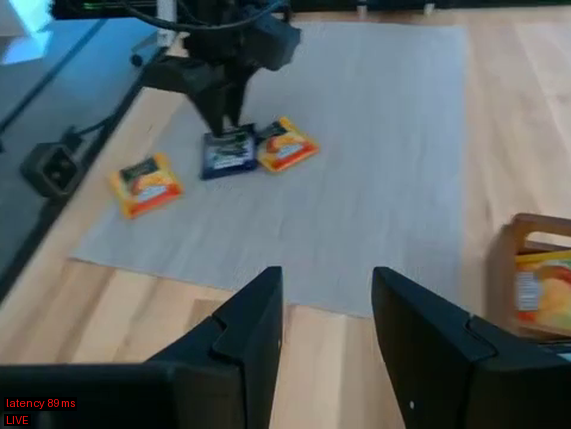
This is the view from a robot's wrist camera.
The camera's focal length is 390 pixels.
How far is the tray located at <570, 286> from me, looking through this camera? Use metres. 0.263 m
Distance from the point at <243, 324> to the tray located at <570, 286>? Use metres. 0.285 m
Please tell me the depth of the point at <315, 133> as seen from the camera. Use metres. 0.460 m
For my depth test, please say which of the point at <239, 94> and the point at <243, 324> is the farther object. the point at <239, 94>
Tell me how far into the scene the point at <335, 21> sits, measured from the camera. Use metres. 0.632 m
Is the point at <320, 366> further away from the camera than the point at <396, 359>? yes
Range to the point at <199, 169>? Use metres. 0.443 m
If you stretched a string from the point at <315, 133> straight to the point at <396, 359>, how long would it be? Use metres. 0.396 m
